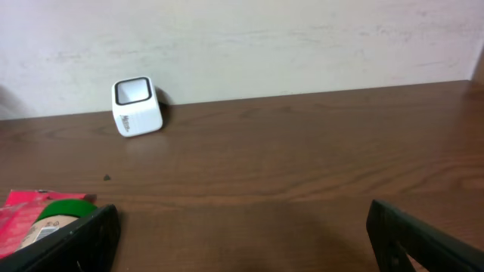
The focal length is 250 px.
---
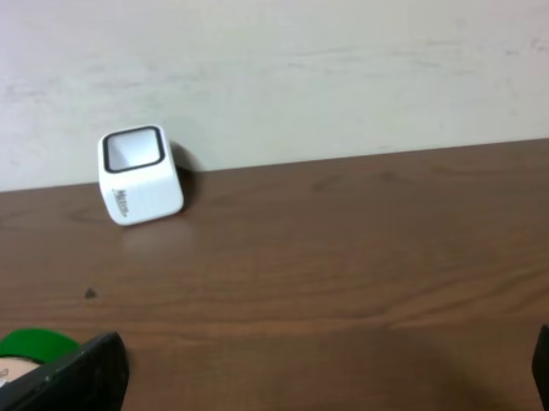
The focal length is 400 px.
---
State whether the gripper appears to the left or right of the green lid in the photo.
right
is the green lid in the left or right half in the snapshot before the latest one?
left
